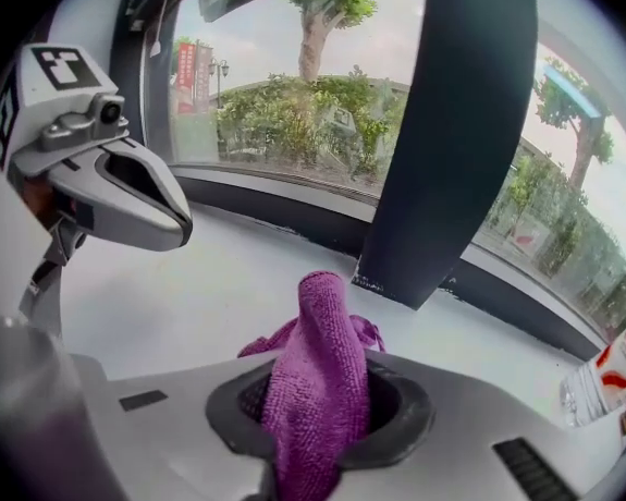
**Question:** Which one is closer up, the dark mullion located at (x=443, y=143) or the white sill located at (x=193, y=284)?
**Answer:** the dark mullion

**Question:** distance camera the purple cloth located at (x=318, y=382)
**Answer:** 2.3 in

**Question:** Which is farther away in this picture, the spot at pixel (x=417, y=373) or the spot at pixel (x=287, y=247)?
**Answer:** the spot at pixel (x=287, y=247)

**Question:** Measure the straight-line distance from the spot at pixel (x=336, y=326) to the dark mullion located at (x=443, y=143).
**Answer:** 4.9 in

**Question:** The spot at pixel (x=248, y=210) — depth?
**Answer:** 9.7 in

**Question:** Check which of the spot at pixel (x=210, y=362) and the spot at pixel (x=322, y=169) is farther from the camera.
**Answer:** the spot at pixel (x=322, y=169)

**Question:** Please report the distance between the lens and the spot at pixel (x=410, y=225).
**Answer:** 4.3 in

